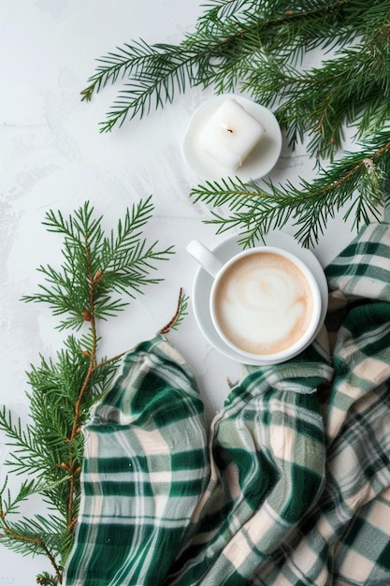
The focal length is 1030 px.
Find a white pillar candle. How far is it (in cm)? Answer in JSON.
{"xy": [230, 135], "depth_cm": 96.0}
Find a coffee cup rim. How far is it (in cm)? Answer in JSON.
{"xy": [314, 314], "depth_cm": 95.0}
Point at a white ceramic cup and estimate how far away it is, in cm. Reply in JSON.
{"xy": [254, 317], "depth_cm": 95.9}
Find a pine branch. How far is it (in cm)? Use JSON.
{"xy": [99, 263], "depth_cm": 99.7}
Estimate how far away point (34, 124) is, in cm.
103.3
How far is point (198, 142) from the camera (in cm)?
100.0
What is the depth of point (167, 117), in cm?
101.9
